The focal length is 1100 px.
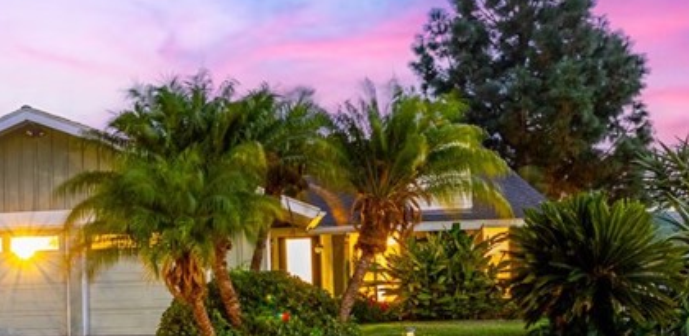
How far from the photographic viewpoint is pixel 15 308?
67.7 feet

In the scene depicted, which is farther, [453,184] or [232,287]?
[453,184]

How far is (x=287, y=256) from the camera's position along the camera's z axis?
28.0 metres

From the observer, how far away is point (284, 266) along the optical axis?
89.9 feet

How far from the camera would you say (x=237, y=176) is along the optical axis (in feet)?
34.3

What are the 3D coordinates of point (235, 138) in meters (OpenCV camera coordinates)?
(-1.30, -0.35, 13.08)

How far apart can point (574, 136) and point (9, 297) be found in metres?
22.5

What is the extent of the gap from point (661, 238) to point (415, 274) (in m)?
8.10

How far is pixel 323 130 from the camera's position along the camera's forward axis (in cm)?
1377

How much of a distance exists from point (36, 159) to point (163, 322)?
9994 mm

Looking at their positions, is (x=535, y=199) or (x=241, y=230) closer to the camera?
(x=241, y=230)

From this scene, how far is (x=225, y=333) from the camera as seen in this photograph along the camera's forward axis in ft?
36.4

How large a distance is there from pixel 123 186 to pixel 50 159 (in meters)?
10.7

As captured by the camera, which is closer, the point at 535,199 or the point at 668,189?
the point at 668,189

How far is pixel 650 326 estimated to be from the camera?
50.4ft

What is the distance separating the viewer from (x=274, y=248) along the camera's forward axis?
2718cm

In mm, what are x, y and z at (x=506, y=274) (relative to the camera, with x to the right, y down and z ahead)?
(3399, 2286, 24781)

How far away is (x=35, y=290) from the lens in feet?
67.9

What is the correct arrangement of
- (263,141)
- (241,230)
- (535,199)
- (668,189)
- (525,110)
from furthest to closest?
(525,110) > (535,199) > (668,189) > (263,141) > (241,230)

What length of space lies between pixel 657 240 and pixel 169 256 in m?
8.04

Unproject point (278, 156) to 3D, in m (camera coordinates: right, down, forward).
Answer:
(-0.83, -0.14, 13.74)

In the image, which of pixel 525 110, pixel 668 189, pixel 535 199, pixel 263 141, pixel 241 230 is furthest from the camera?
pixel 525 110

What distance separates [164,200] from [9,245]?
37.9 feet
